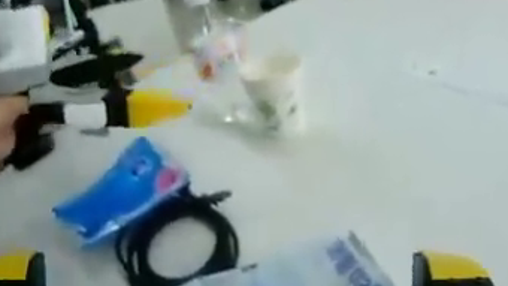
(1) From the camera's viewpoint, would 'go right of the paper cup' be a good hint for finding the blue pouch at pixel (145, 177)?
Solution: No.
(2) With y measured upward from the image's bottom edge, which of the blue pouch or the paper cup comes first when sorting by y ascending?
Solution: The blue pouch.
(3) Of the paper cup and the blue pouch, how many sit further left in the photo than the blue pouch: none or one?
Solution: None.
